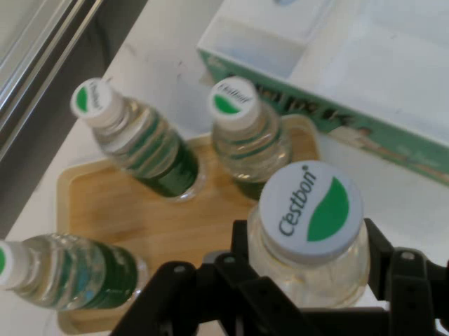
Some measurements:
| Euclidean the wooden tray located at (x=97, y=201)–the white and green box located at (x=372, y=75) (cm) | 33.6 |
